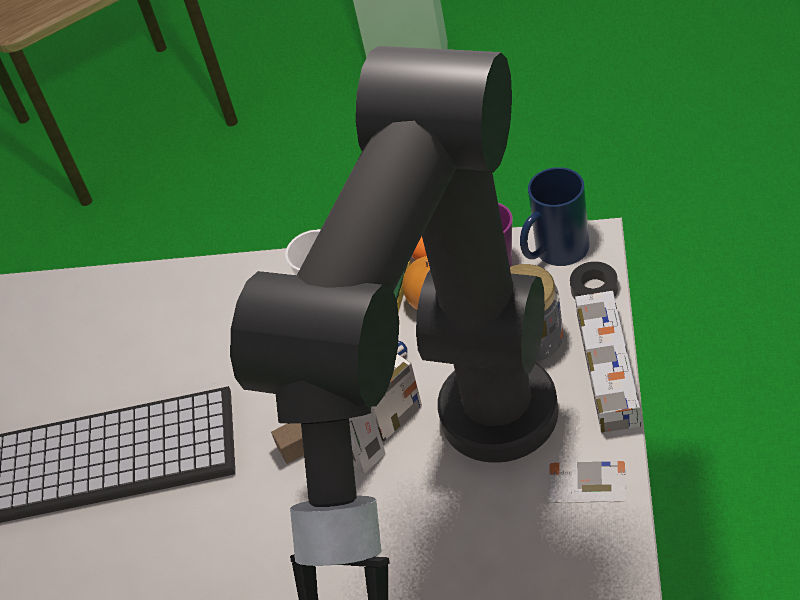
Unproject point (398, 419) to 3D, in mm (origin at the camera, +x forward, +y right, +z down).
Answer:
(1619, -2, 144)

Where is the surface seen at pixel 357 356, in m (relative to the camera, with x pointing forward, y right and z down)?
(1.120, -0.035, 0.047)

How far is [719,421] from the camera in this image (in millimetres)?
2347

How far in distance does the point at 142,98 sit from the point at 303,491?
1.852 meters

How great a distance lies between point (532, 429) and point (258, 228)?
141.8 cm

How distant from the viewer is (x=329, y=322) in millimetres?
1130

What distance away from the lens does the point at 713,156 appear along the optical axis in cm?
277.8

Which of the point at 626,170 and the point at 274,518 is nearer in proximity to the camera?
the point at 274,518

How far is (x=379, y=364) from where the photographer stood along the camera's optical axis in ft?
3.857

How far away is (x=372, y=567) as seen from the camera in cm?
115.4

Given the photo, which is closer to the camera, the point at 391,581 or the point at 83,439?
the point at 391,581

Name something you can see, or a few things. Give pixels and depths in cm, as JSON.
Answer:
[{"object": "box", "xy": [608, 362], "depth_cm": 159.3}, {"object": "mug", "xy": [557, 222], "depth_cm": 169.8}]

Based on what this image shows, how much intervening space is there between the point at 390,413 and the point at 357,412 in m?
0.442

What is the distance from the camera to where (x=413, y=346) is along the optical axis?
5.610ft

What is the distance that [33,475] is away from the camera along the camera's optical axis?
165.2 cm

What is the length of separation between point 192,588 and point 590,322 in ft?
1.858

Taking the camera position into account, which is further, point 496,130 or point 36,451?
point 36,451

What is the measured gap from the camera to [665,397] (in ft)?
7.872
